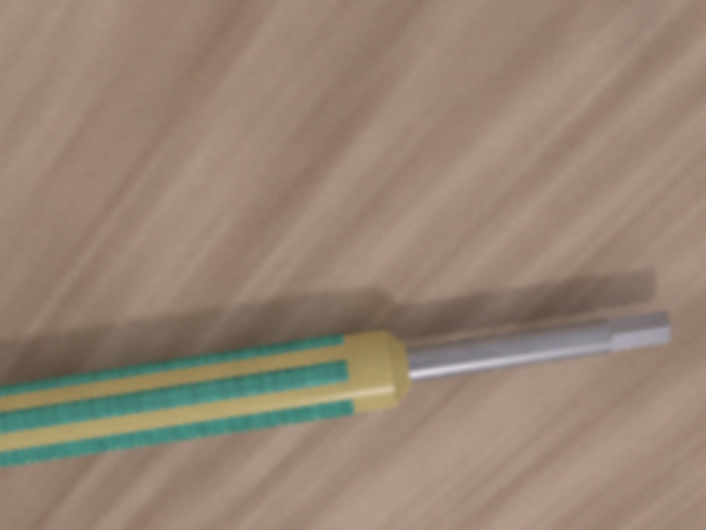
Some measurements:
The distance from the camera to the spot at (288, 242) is 14.1 centimetres.
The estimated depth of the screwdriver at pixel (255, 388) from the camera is 13.6 centimetres.
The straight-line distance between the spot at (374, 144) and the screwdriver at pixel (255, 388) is 4.3 centimetres.
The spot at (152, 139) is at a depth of 13.3 centimetres.
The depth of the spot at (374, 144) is 13.6 centimetres.
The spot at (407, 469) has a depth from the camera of 16.1 centimetres.
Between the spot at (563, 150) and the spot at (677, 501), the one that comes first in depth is the spot at (563, 150).
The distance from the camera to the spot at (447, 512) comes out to 16.6 centimetres.
